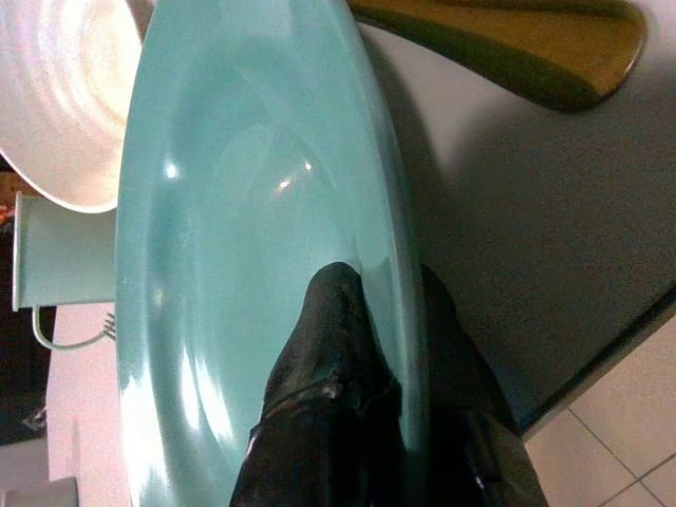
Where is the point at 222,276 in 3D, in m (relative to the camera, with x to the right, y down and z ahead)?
(-0.045, 0.011, 0.168)

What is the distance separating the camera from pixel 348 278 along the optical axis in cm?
7.9

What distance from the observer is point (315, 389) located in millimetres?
59

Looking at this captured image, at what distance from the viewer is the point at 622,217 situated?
71mm

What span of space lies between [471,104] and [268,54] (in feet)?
0.176

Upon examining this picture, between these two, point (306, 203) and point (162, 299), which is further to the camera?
point (162, 299)

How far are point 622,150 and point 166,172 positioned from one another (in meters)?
0.162

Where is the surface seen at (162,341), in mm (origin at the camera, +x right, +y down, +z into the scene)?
(-82, 43, 199)

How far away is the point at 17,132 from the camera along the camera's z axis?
26.2cm

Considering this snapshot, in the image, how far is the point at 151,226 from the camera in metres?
0.194

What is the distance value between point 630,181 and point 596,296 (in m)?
0.020

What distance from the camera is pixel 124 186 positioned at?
18.4 centimetres

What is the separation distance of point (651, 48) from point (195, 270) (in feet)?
0.557

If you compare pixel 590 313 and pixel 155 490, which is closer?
pixel 590 313

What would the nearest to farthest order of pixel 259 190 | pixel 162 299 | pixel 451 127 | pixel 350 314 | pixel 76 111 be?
pixel 350 314, pixel 451 127, pixel 259 190, pixel 162 299, pixel 76 111

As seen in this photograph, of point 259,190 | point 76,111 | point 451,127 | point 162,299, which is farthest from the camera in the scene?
point 76,111

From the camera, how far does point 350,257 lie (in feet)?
0.320

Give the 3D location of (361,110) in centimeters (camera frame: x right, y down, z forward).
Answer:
(0.3, -2.0, 6.2)

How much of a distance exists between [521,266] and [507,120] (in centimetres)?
2.9

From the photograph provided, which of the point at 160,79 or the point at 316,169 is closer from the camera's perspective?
the point at 316,169

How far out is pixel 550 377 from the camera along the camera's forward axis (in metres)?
0.078

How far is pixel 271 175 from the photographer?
13.0 cm

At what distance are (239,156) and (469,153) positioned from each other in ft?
0.274
